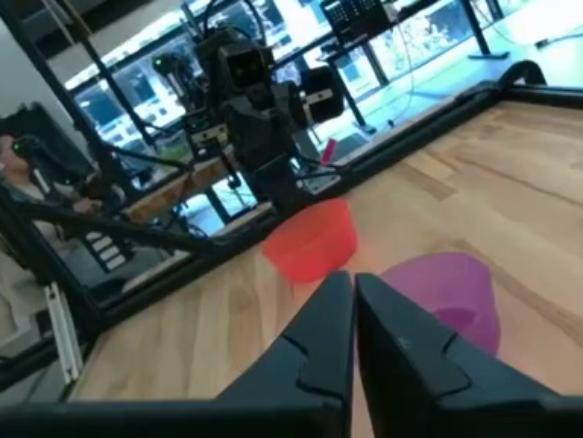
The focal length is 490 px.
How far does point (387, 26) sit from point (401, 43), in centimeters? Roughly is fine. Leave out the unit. 20
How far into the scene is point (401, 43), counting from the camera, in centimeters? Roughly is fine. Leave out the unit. 442
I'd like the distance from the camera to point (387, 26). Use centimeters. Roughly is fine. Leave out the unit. 433
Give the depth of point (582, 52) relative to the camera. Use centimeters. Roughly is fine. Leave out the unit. 351
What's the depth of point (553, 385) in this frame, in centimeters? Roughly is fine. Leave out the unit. 28
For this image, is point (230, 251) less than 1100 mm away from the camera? Yes
